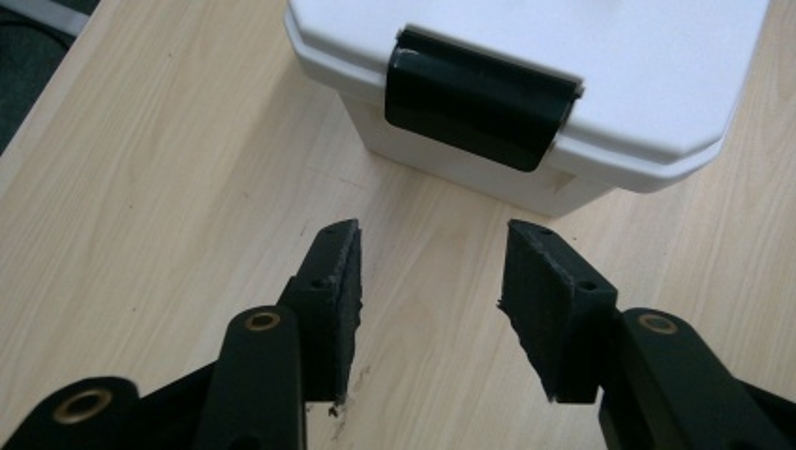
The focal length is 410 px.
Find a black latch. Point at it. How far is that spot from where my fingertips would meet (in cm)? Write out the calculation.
Where the fingertips would meet: at (432, 252), depth: about 11.4 cm
Black latch: at (487, 105), depth: about 14.9 cm
Forward = object depth - fingertip depth = 14.9 - 11.4 = 3.5 cm
Right of the fingertips: about 2.3 cm
Down from the fingertips: about -5.1 cm
Distance = sqrt(forward^2 + right^2 + down^2) = sqrt(3.5^2 + 2.3^2 + (-5.1)^2) = 6.6 cm
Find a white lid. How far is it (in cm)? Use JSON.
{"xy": [656, 53], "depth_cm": 14.5}
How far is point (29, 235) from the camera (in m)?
0.312
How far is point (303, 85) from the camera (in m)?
0.316
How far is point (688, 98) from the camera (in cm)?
14.0
